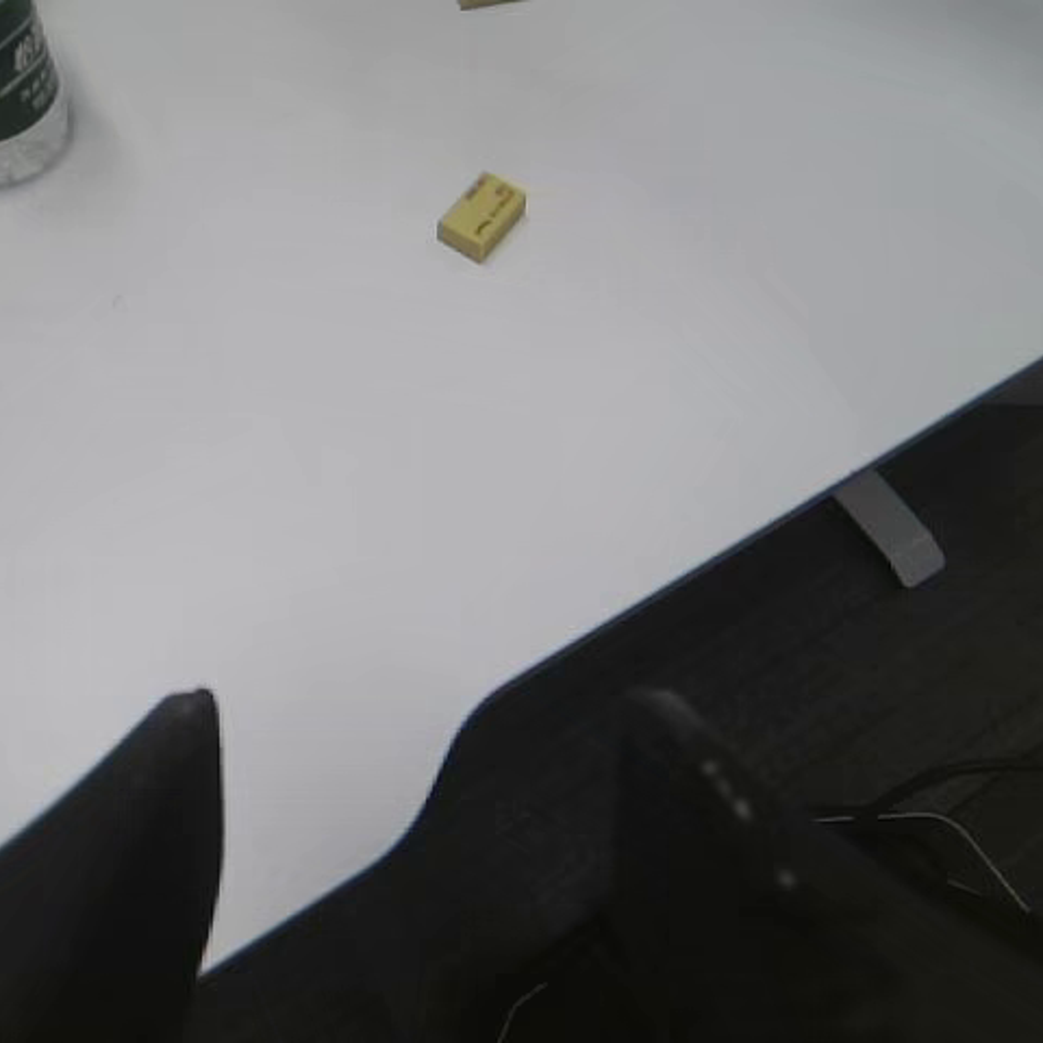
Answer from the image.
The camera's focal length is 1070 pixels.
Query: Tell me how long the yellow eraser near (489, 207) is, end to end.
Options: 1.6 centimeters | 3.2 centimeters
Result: 3.2 centimeters
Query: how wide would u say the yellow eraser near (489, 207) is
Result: 2.1 centimeters
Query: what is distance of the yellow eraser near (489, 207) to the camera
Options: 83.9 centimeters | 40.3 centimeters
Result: 40.3 centimeters
